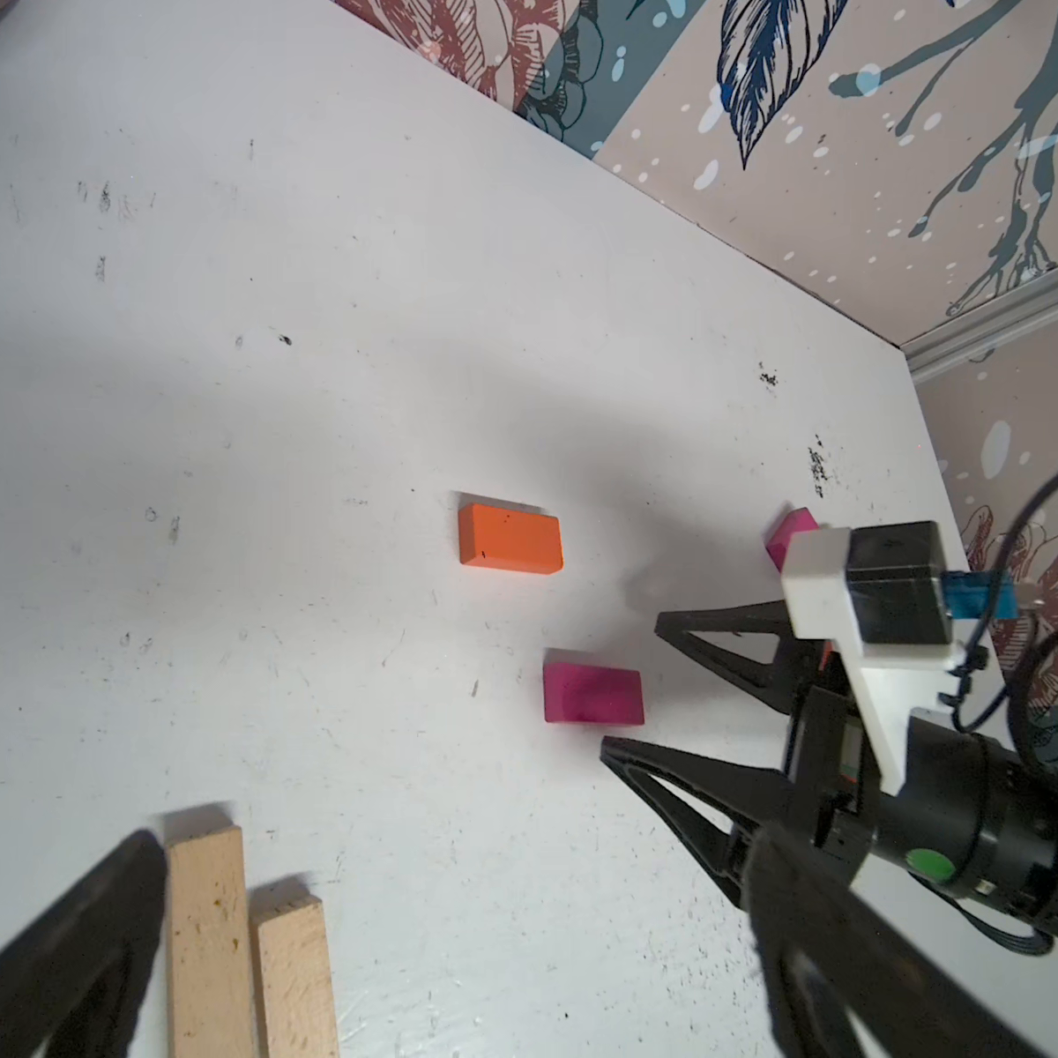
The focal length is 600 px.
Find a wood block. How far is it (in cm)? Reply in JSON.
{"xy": [294, 960], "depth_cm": 21.5}
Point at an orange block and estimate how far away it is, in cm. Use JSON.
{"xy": [505, 538], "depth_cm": 32.0}
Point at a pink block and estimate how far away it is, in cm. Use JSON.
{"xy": [588, 696], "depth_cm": 31.8}
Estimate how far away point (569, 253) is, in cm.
45.4
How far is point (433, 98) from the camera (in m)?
0.42
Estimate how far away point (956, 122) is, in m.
0.54
